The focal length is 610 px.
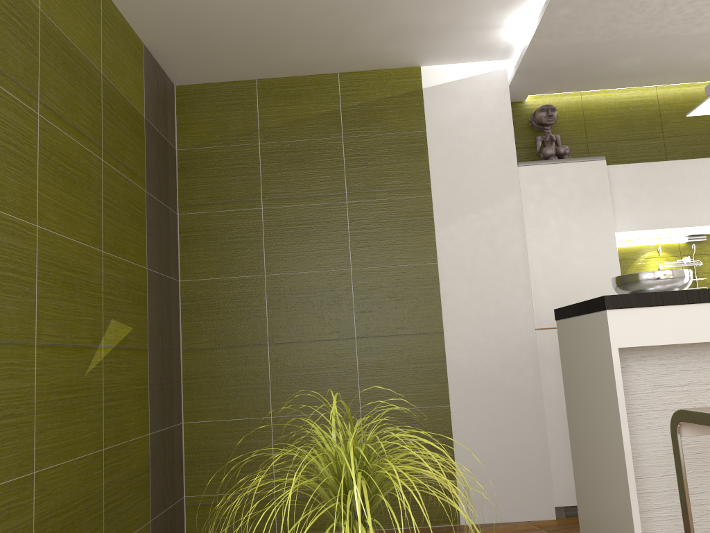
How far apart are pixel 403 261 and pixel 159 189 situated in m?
1.47

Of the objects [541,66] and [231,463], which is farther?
[541,66]

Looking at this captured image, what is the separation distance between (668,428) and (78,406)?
229 cm

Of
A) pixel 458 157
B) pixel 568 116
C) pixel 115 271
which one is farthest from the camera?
pixel 568 116

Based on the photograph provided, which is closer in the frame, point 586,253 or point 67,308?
point 67,308

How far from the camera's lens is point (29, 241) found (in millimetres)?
2112

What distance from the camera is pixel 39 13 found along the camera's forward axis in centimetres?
229

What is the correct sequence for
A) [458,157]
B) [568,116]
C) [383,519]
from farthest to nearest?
[568,116] → [458,157] → [383,519]

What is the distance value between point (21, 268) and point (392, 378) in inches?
84.2

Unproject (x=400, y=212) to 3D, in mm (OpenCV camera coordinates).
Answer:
(276, -331, 3739)

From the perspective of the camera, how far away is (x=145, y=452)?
301cm

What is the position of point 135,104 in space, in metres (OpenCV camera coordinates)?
(-1.14, -0.84, 3.20)

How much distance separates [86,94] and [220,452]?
207 cm

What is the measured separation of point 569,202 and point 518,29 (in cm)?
105

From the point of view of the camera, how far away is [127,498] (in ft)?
9.07

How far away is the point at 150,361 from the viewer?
316 cm

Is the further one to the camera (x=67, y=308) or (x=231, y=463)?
(x=231, y=463)

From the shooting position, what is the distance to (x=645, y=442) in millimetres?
2403

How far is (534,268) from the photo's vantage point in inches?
144

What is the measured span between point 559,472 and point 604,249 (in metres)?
1.32

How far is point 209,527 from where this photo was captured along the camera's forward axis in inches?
138

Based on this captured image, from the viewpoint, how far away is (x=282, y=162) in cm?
381

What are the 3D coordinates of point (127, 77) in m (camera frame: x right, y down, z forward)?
(-1.15, -0.96, 3.12)
